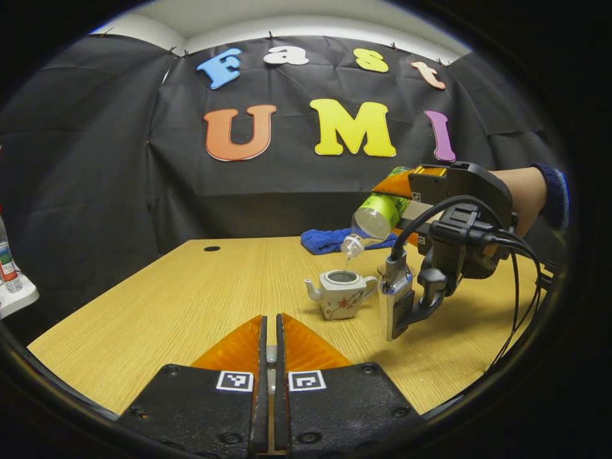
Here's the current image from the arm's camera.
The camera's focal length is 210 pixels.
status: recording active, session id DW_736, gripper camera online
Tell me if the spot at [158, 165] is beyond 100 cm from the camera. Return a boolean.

false

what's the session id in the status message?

the session id is DW_736.

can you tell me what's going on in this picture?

someone is using a hand-held gripper to tip a bottle over a small patterned teapot on a wooden table, with colourful letters on a black backdrop behind.

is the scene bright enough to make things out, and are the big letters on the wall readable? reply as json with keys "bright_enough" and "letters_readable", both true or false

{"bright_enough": true, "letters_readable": true}

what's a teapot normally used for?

it's used for brewing and pouring tea.

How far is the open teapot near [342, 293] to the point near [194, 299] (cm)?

21.8 cm

